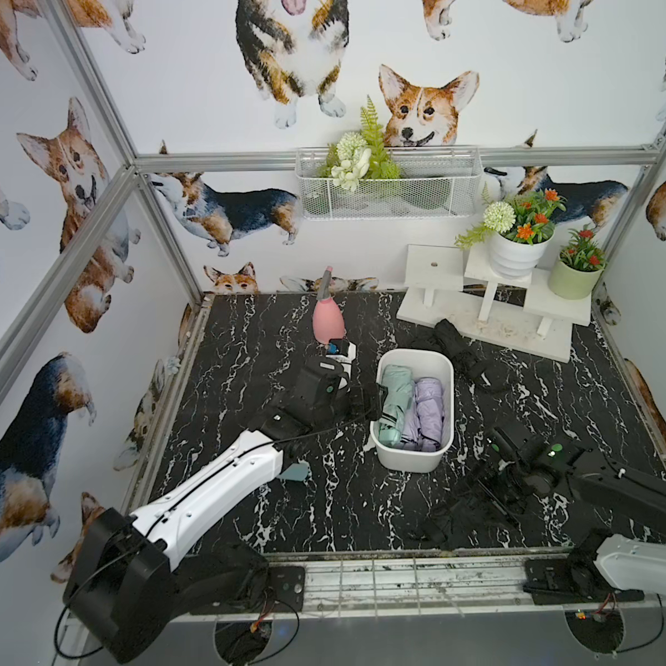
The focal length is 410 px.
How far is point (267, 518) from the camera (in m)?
0.837
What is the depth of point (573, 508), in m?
0.849
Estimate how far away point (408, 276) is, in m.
1.064
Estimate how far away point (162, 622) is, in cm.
44.1
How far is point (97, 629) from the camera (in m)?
0.410
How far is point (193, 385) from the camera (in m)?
1.043
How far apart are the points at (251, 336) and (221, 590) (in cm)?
67.4
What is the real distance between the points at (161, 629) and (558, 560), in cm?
66.7
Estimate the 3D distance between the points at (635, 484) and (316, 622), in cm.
57.8
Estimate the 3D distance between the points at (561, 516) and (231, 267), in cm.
103.9
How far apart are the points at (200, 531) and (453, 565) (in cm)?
51.7
